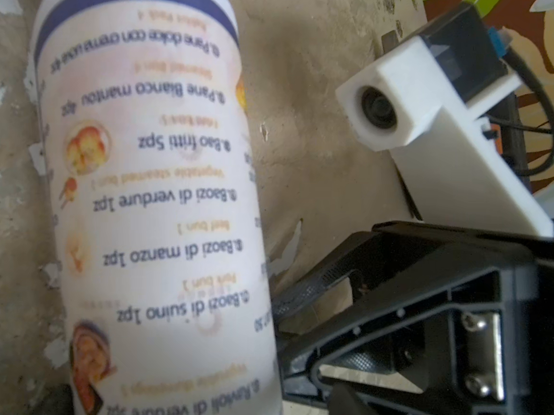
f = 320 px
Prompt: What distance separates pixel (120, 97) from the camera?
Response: 2.8 inches

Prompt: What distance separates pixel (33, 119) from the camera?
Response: 3.3 inches

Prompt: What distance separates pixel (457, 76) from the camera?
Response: 5.3 inches

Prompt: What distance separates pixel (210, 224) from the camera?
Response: 3.1 inches

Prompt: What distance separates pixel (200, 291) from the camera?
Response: 2.9 inches

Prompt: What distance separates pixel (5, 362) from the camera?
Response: 2.8 inches

